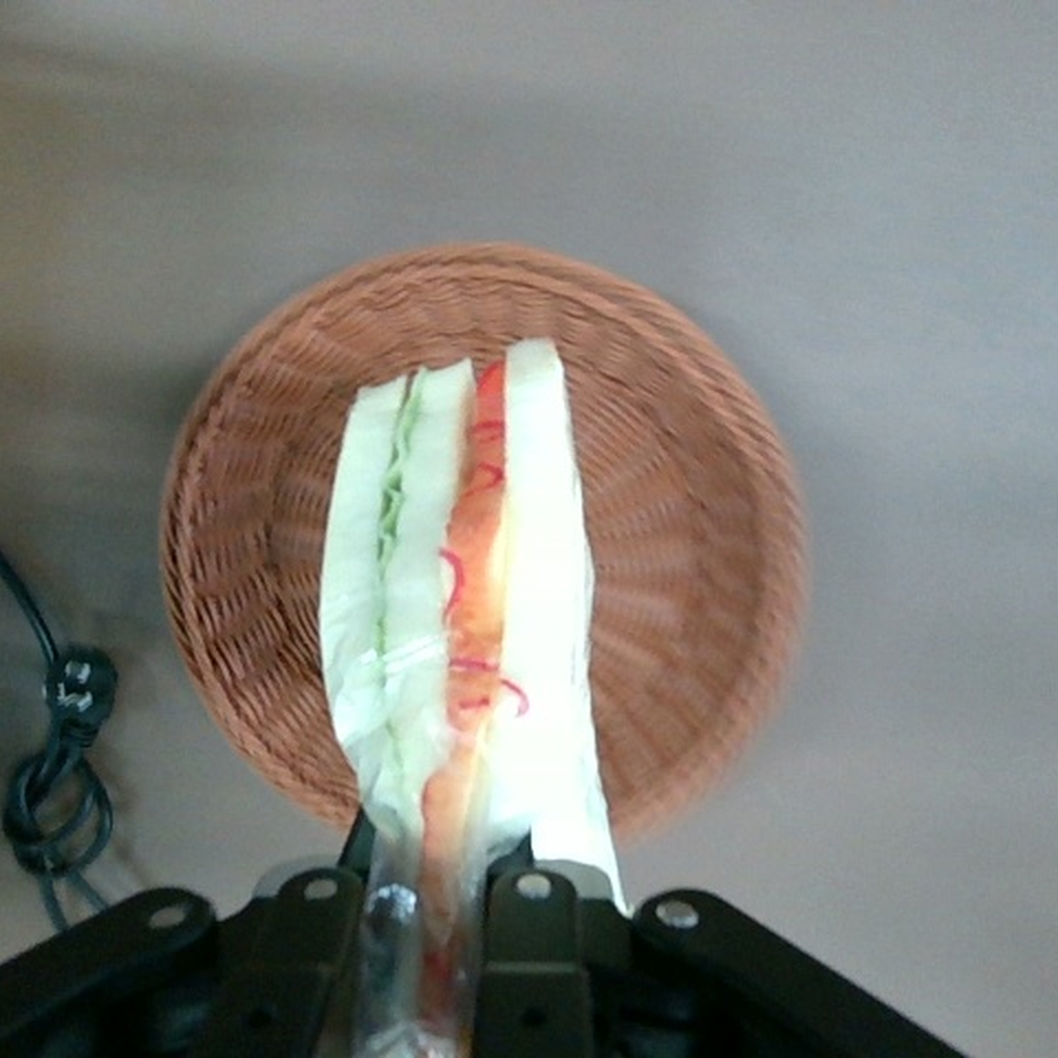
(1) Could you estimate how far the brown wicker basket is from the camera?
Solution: Approximately 412 mm.
